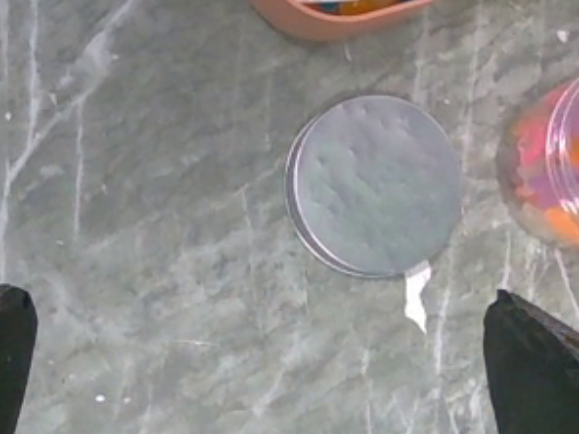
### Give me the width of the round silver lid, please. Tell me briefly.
A grasp on the round silver lid requires a jaw opening of about 8 centimetres.

